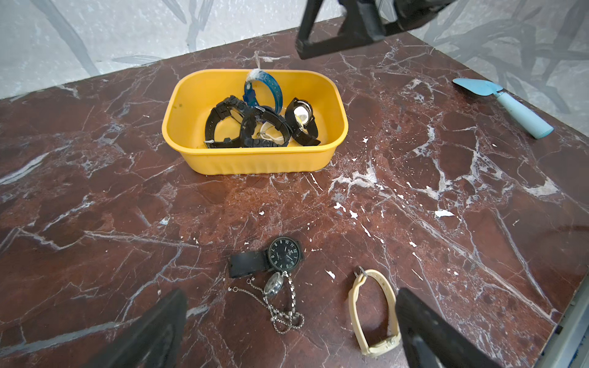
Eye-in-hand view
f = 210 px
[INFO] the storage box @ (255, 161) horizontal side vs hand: Left
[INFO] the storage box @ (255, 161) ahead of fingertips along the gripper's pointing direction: 19.2cm
